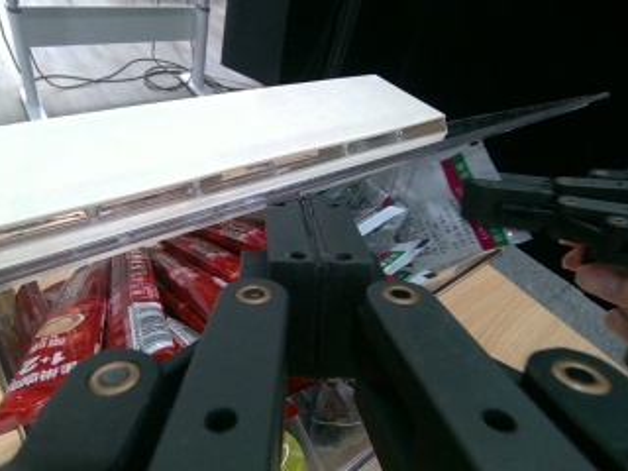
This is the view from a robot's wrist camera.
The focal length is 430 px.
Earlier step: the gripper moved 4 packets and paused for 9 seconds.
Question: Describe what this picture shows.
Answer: A dark gripper reaches toward a clear container with a white top holding red packets and other small packages on a wooden surface, with another dark gripper and part of a hand at the right.

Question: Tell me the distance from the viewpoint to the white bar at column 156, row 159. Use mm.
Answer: approximately 178 millimetres

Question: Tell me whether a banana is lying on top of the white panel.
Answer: No, there is no banana on top of the white panel.

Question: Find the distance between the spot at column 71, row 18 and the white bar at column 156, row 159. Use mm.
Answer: approximately 1788 millimetres

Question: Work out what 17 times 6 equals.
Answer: 17 times 6 equals 102.

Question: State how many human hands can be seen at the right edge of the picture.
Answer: One human hand is visible at the right edge.

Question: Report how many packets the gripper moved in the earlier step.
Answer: The gripper moved 4 packets.

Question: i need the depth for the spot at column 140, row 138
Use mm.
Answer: approximately 186 millimetres

